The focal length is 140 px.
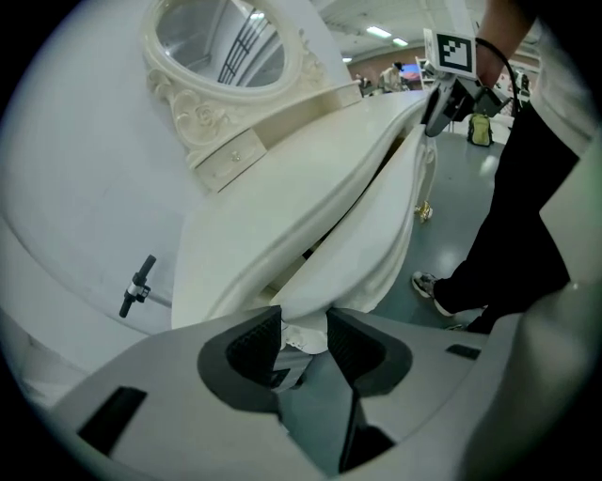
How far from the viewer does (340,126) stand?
0.23 m

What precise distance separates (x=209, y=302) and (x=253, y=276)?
0.04m

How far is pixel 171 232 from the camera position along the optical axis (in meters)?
0.35

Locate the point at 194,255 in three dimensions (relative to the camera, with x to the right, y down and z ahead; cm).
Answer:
(-14.0, 2.1, 15.5)

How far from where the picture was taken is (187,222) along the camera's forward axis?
294 millimetres

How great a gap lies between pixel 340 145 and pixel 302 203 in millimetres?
119

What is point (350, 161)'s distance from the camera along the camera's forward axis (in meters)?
0.13

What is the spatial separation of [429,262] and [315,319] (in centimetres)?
92.5

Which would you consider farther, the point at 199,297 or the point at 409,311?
the point at 409,311

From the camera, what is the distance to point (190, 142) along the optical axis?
27.9cm

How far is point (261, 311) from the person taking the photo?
3.26 inches

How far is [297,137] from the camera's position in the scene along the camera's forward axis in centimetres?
31.3

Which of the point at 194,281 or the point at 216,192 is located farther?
the point at 216,192

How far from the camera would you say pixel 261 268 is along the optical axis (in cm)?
9.5

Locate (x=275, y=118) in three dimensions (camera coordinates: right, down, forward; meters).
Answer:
(-0.081, -0.349, 0.335)

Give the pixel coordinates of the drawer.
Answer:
(381, 235)

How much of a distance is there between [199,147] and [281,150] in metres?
0.25

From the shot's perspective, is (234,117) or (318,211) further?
(234,117)
